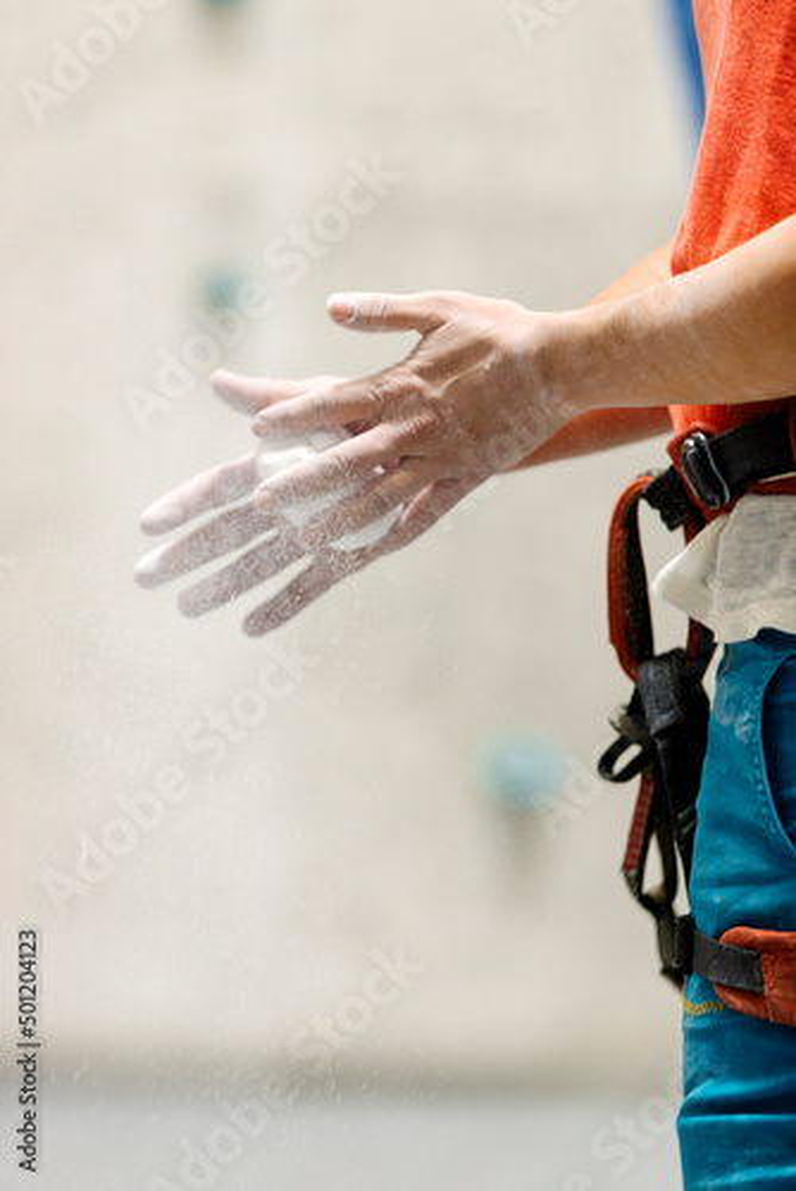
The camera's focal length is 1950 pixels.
how long is the black buckle at column 704, row 472 actually, not in the image
5 cm.
What depth does the camera see the black buckle at column 704, row 472 at?
129 cm.
